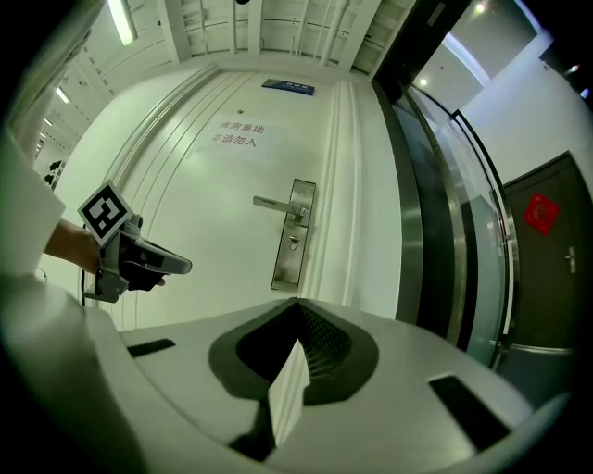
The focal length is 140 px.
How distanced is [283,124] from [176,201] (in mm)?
466

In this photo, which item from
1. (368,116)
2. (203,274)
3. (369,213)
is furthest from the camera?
(368,116)

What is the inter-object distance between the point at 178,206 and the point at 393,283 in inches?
26.80

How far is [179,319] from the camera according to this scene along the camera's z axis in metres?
0.283

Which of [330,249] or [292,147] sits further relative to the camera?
[292,147]

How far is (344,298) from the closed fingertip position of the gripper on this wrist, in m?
0.258

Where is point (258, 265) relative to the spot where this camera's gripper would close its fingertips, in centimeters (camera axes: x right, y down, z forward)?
(-9.4, 2.9, 24.9)

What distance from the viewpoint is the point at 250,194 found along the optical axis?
0.393 metres

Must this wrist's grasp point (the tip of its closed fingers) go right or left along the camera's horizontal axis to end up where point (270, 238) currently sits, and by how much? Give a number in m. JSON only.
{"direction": "left", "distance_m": 0.067}

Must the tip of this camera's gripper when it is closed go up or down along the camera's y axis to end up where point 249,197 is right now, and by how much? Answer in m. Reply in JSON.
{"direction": "up", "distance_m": 0.159}

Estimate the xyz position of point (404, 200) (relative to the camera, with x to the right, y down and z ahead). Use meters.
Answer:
(0.361, -0.113, 0.399)

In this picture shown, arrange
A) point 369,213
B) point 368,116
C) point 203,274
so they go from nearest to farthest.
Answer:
point 203,274, point 369,213, point 368,116

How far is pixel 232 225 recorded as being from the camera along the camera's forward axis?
36.9cm

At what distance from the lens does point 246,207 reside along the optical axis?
383 mm

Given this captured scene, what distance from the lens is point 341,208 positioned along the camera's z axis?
0.367m

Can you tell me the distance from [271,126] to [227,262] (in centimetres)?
50.0

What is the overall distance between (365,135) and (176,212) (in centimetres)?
73.3

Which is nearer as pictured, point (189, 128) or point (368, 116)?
point (189, 128)

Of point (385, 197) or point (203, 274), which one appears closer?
point (203, 274)

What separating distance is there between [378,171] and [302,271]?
426mm

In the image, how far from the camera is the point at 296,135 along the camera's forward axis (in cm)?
45.6

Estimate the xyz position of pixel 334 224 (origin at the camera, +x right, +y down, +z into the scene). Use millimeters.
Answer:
(95, -25, 358)

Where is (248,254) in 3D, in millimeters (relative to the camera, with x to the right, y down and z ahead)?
(-129, 54, 359)

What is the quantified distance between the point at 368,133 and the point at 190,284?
0.822 m

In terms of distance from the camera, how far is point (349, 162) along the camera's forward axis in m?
0.403

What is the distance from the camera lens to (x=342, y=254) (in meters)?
0.334

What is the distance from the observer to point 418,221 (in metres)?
0.340
